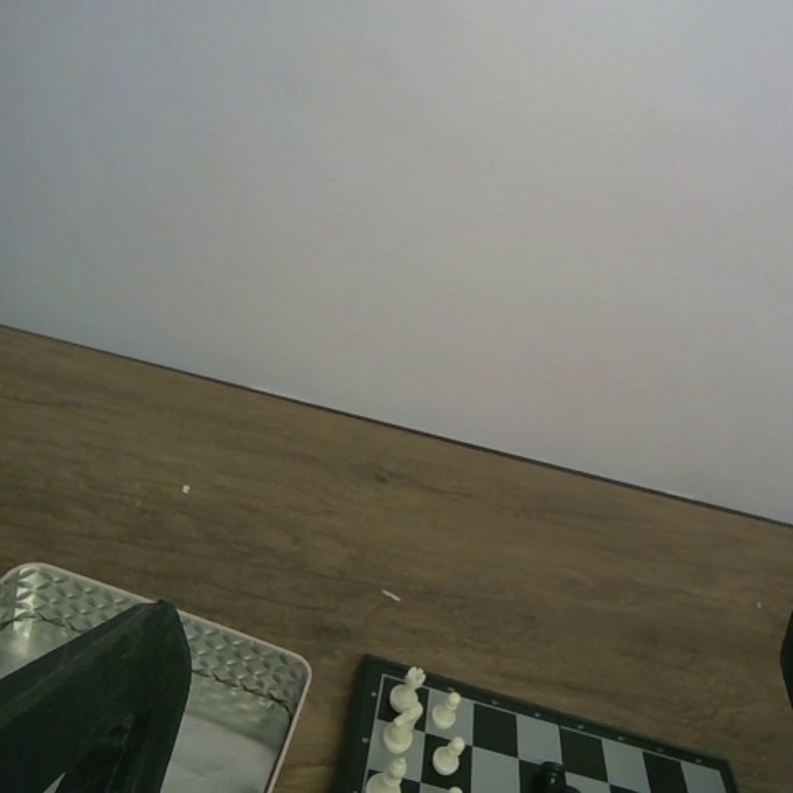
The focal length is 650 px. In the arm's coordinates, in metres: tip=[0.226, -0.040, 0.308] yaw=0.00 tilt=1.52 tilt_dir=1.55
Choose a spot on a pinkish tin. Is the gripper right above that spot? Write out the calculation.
Pinkish tin: at (237, 678)
Going straight down, the gripper lands: below the image
Gap right in the image ≈ -0.041 m
Gap up in the image ≈ 0.190 m
Image right, in the arm's axes = (cos(yaw), sin(yaw)) = (cos(0.00), sin(0.00)) = (1.000, 0.000)
Image up, in the arm's axes = (-sin(yaw), cos(yaw)) = (0.000, 1.000)
Move = gap right × image right + gap up × image up = -0.041 × (1.000, 0.000) + 0.190 × (0.000, 1.000) = (-0.041, 0.190) m
Target = tip + move = (0.226, -0.040) + (-0.041, 0.190) = (0.185, 0.150) m
Distance to move = √((-0.041)² + 0.190²) = 0.194 m
Lined up (within 0.02 m)? 0.194 ≥ 0.02, so no
